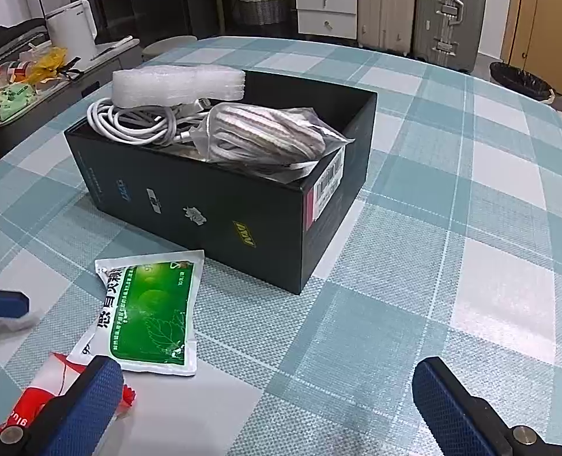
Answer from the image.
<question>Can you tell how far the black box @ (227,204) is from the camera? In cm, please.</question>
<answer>17.1 cm</answer>
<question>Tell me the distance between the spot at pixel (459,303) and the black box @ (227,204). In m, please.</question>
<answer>0.143 m</answer>
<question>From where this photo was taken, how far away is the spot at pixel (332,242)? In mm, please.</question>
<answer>223 mm</answer>
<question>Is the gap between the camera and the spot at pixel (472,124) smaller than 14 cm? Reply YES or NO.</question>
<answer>NO</answer>
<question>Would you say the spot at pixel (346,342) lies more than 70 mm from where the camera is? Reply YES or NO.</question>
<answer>YES</answer>
